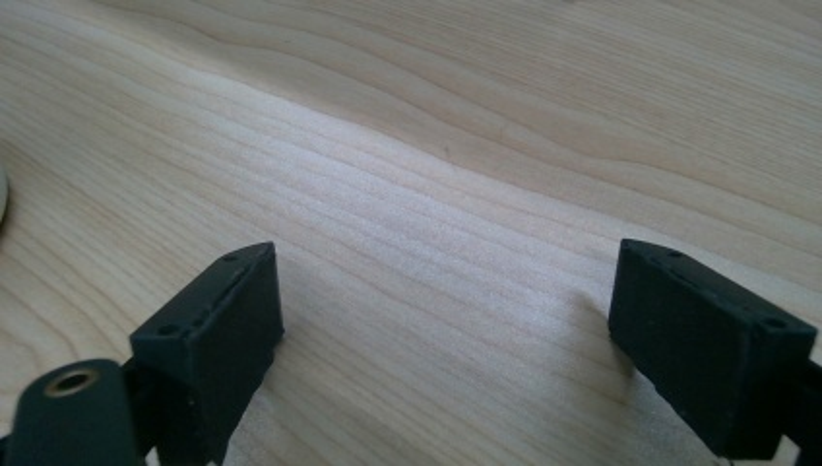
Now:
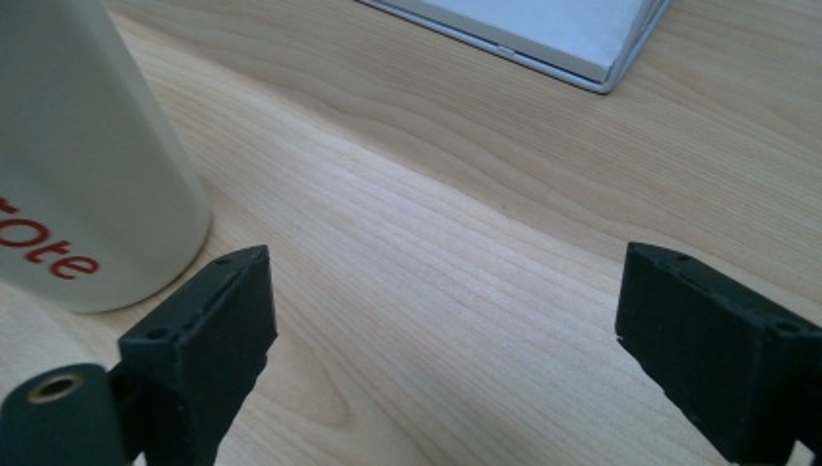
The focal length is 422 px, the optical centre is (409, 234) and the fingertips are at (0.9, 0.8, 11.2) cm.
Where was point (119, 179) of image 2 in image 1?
out of view
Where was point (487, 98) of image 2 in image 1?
[420, 11]
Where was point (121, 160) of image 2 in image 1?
out of view
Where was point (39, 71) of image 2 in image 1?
out of view
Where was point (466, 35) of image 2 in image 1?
out of view
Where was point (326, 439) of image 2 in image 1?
out of view
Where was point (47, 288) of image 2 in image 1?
out of view
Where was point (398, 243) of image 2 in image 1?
[296, 214]
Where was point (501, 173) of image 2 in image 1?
[441, 106]
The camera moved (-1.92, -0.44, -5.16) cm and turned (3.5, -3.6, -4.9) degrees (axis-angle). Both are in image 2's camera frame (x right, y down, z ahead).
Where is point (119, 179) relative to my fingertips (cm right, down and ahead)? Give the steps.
Match in image 1: out of view, so can't triangulate
Estimated depth ~ 12.1 cm
Right of the camera = (x - centre x) * depth / focal length = (119 - 409) * 12.1 / 422 = -8.3 cm
Down from the camera = (y - centre y) * depth / focal length = (179 - 234) * 12.1 / 422 = -1.6 cm
From the fingertips = (right, down, depth) - fingertips = (-8.3, -1.6, 12.1) - (0.9, 0.8, 11.2) = (-9.2, -2.4, 0.9) cm
Between the fingers? no
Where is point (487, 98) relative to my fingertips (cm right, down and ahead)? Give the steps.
Match in image 1: (420, 11)
Lens distortion: small
Corrected for the turn = (420, 11) rotated by (-3.5, 3.6, 4.9) degrees = (463, 45)
Disparity in y = 45 - 98 = -53 px
Pixels from centre = 45 - 234 = -189 px
Depth = (focal length * move down - pixels from centre * move ahead) / disparity = (422 * (-0.44) - (-189) * (-5.16)) / (-53) = (-185.68 - 975.24) / (-53) = -1160.92 / (-53) = 21.9 cm
Right of the camera = (x - centre x) * depth / focal length = (487 - 409) * 21.9 / 422 = 4.0 cm
Down from the camera = (y - centre y) * depth / focal length = (98 - 234) * 21.9 / 422 = -7.1 cm
From the fingertips = (right, down, depth) - fingertips = (4.0, -7.1, 21.9) - (0.9, 0.8, 11.2) = (3.1, -7.9, 10.7) cm
Between the fingers? no
